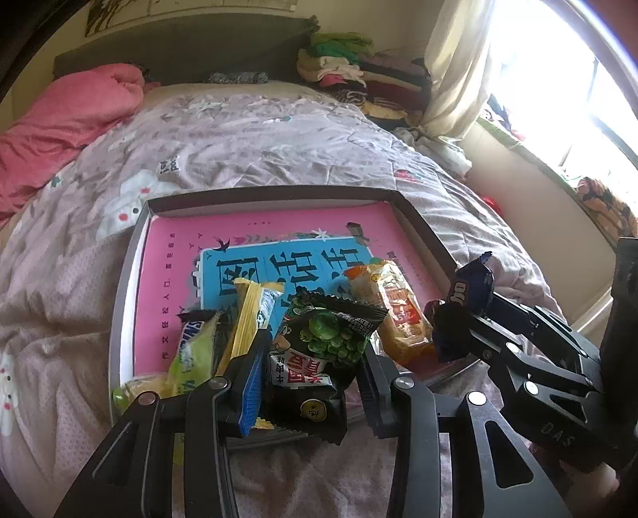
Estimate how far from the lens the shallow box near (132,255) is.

0.169 metres

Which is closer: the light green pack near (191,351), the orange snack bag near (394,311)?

The light green pack

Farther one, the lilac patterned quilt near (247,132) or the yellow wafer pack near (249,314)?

The lilac patterned quilt

